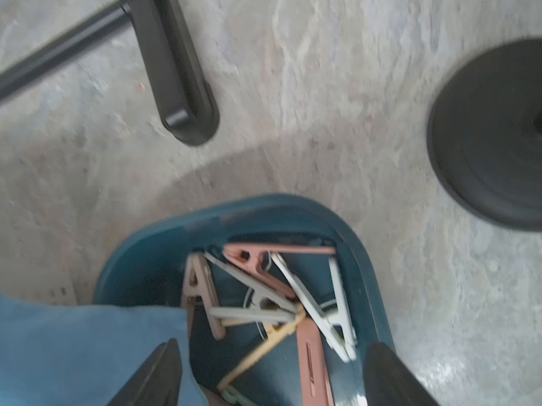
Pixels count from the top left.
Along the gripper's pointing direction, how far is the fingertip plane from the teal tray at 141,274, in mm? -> 91 millimetres forward.
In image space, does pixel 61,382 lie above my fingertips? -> No.
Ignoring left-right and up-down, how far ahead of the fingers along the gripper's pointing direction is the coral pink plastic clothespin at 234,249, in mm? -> The coral pink plastic clothespin at 234,249: 110 millimetres.
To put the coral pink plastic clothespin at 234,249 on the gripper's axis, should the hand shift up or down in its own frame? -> You'd move down.
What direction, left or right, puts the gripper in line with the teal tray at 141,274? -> Left!
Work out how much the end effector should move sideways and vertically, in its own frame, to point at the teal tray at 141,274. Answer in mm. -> You'd move 86 millimetres left and 51 millimetres down.
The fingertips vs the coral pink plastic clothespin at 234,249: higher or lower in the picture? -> In the picture, the fingertips appear lower than the coral pink plastic clothespin at 234,249.
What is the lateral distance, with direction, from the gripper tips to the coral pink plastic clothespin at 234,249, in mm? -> Roughly 27 millimetres left.
